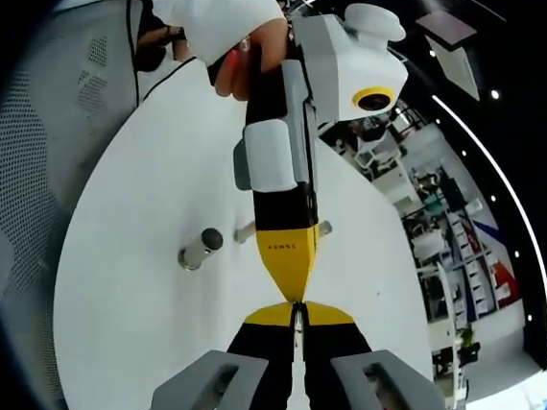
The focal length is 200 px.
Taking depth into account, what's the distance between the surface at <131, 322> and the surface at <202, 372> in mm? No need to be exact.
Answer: 143
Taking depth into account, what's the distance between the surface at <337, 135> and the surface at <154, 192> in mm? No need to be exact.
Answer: 2432
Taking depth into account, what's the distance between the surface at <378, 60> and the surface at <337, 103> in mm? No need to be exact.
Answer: 42
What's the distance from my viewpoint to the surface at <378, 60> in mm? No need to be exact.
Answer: 78
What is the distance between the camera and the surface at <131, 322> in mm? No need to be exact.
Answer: 125
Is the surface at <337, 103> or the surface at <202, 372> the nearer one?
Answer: surface at <202, 372>
